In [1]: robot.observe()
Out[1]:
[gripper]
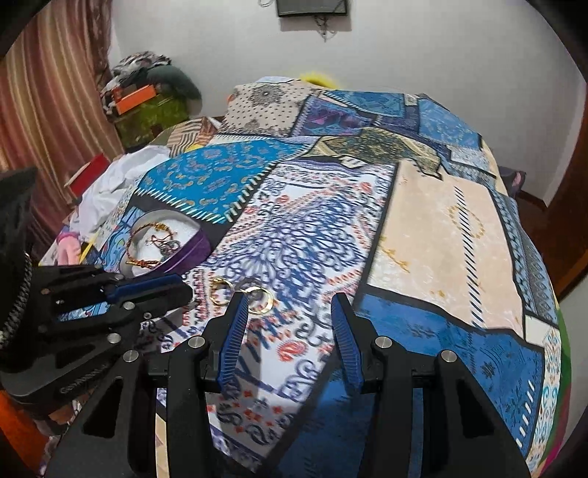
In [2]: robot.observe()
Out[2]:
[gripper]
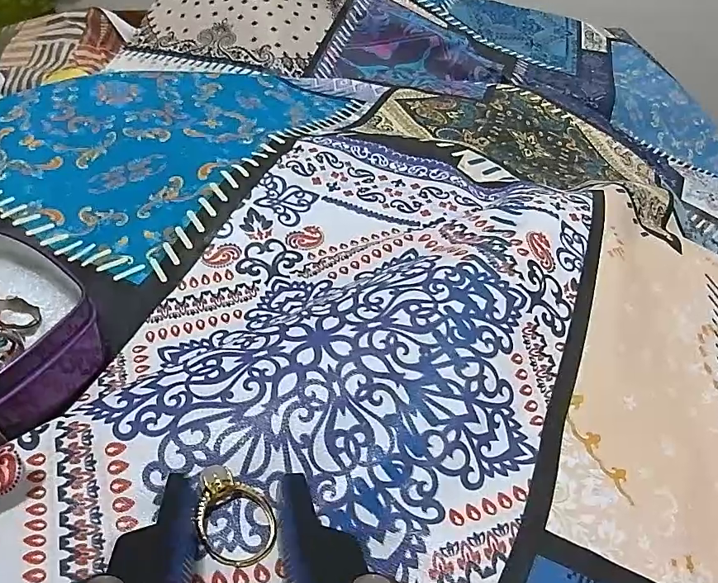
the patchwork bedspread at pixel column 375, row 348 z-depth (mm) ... 144
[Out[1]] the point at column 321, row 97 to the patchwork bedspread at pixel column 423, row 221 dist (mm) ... 541
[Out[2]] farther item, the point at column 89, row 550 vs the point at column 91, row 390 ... point at column 91, row 390
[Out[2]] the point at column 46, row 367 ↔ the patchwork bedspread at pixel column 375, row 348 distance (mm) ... 106
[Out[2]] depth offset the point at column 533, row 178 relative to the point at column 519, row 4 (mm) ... -876
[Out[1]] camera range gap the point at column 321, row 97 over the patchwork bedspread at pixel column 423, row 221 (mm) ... 361
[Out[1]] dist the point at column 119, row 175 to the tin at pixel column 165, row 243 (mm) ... 701
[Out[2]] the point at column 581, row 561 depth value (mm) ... 112
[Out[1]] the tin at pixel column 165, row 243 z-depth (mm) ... 217
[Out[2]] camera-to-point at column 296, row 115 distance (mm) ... 340
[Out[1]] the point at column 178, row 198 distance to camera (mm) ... 290
